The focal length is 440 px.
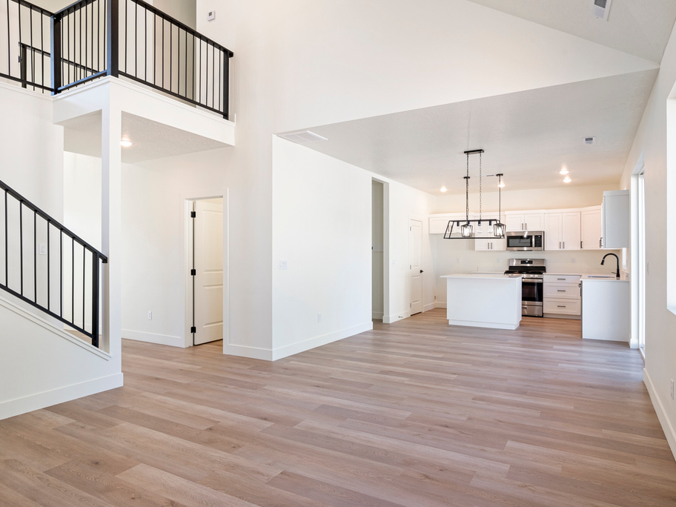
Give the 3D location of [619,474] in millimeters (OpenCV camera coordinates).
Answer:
(1568, 1229, 2436)

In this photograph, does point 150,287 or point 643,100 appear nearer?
point 643,100

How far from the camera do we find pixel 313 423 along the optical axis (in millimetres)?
3252

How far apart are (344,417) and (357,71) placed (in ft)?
11.1

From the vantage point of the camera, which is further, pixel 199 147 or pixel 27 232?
pixel 199 147

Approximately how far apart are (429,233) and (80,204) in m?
6.73

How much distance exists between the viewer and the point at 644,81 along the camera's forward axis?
11.5 feet

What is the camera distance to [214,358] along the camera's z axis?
5371 mm

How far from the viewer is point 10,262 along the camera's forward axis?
14.8 ft

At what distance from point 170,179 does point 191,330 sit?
2.07 meters

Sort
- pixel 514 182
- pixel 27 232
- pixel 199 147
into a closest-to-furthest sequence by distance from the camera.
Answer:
pixel 27 232
pixel 199 147
pixel 514 182

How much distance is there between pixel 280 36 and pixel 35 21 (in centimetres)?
428

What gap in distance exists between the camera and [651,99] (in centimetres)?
368

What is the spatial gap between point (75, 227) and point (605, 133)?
293 inches

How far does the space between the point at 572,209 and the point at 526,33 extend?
576 cm

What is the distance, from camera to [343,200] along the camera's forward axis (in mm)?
6617

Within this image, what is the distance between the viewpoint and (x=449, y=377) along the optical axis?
14.5ft

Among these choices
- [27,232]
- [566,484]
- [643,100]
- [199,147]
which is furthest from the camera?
[199,147]

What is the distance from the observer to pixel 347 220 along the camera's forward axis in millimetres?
6709

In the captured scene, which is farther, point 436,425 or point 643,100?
point 643,100

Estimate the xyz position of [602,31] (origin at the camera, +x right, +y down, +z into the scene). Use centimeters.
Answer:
(193, -162, 319)

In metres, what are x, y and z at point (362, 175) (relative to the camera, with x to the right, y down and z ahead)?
(0.40, -1.26, 7.14)

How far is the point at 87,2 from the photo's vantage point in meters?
4.33
